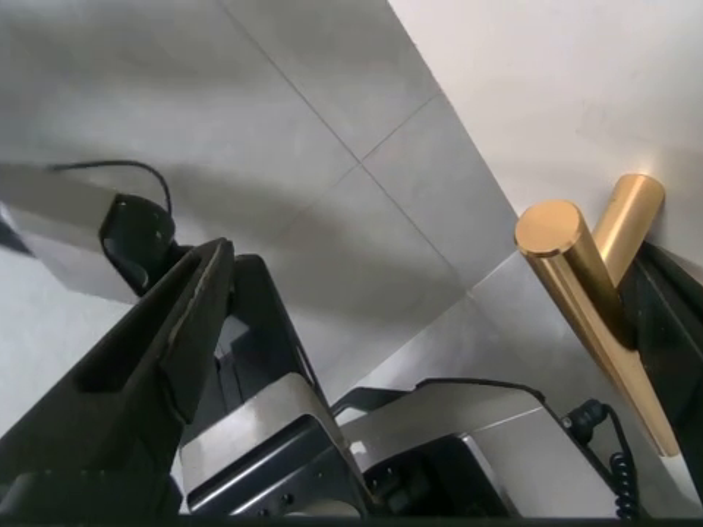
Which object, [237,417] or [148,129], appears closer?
[237,417]

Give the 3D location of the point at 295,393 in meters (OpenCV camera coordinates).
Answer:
(-0.052, 0.122, 0.454)

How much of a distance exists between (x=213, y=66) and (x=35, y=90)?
0.20m

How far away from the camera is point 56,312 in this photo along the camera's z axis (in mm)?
667

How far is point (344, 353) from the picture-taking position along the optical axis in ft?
3.18

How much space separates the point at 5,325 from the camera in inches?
26.08

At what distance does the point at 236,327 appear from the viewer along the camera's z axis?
0.51 m

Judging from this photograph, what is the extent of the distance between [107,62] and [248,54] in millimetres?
158

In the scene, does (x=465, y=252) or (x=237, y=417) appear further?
(x=465, y=252)

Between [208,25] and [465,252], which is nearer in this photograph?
[208,25]

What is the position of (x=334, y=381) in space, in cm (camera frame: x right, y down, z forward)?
(-3.4, 24.9, 101.7)

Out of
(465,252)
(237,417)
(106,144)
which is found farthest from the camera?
(465,252)

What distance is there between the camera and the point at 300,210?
741mm

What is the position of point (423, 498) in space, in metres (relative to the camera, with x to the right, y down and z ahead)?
(0.091, 0.295, 0.595)

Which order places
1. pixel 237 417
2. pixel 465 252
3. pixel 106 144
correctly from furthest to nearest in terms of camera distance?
pixel 465 252
pixel 106 144
pixel 237 417

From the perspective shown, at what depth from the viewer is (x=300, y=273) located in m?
0.82

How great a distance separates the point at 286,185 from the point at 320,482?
424mm

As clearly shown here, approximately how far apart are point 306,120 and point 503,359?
1.701 feet

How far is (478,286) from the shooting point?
92.7cm

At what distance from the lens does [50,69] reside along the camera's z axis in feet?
1.83

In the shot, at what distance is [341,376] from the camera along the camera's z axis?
3.317 feet

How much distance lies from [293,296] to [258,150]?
0.929ft

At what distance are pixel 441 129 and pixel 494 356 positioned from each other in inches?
16.12
